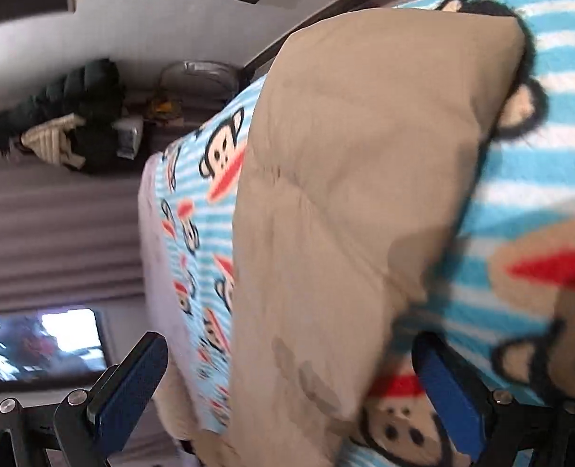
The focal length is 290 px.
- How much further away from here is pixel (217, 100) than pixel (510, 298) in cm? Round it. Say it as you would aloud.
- one hundred seventy-six centimetres
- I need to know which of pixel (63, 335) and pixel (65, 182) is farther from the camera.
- pixel (63, 335)
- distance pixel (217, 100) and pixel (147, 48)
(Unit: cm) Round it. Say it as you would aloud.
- seventy-four centimetres
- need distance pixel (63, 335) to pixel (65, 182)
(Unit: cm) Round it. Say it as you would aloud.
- one hundred twenty-one centimetres
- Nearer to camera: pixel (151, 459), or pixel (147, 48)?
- pixel (147, 48)
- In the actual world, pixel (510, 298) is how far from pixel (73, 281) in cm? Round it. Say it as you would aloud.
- one hundred ninety-eight centimetres
